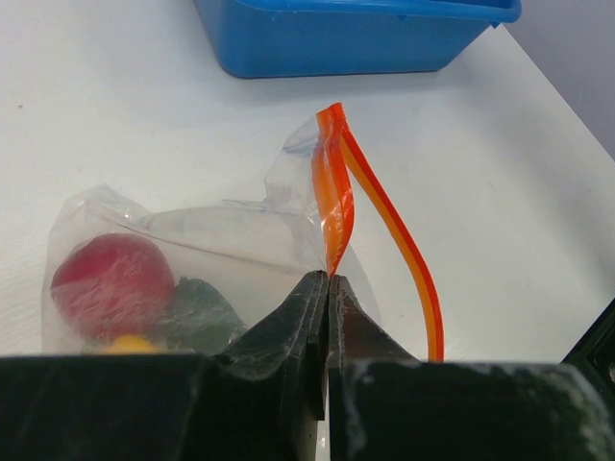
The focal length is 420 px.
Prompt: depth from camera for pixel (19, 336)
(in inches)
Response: Looks like 12.0 in.

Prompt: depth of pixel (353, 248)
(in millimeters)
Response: I'd say 417 mm.

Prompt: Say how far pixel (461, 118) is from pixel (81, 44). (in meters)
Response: 0.456 m or so.

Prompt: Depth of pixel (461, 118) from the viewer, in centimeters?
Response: 56.3 cm.

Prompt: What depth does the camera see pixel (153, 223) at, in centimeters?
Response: It's 36.5 cm away.

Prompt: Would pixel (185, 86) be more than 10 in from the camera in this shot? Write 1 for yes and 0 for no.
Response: 1

